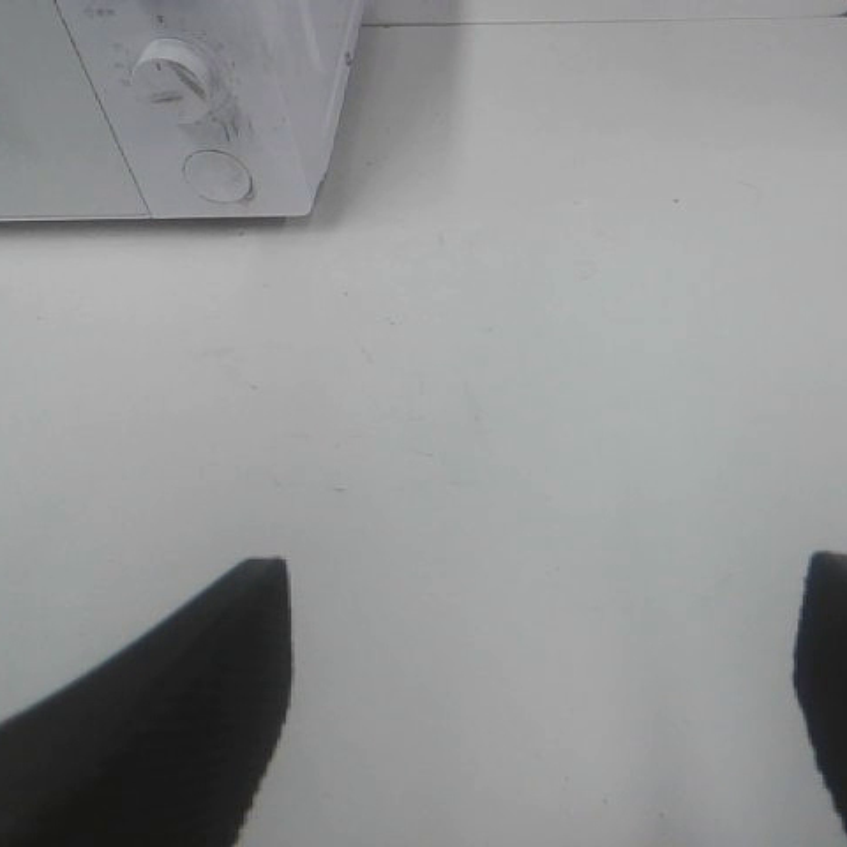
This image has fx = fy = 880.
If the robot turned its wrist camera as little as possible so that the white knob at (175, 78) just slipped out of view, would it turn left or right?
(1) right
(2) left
(1) right
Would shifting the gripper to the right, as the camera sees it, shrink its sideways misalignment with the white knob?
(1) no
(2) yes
(1) no
